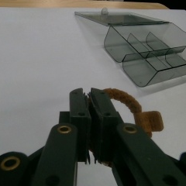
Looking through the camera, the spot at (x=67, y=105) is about 217 mm away.
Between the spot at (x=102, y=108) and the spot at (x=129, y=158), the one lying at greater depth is the spot at (x=102, y=108).
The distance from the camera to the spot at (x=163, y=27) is 392 mm.
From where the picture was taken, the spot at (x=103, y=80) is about 270 mm away.
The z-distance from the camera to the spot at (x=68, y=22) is 358 mm.
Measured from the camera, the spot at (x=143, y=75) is 270 mm away.
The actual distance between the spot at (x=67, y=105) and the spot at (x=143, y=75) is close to 129 mm.
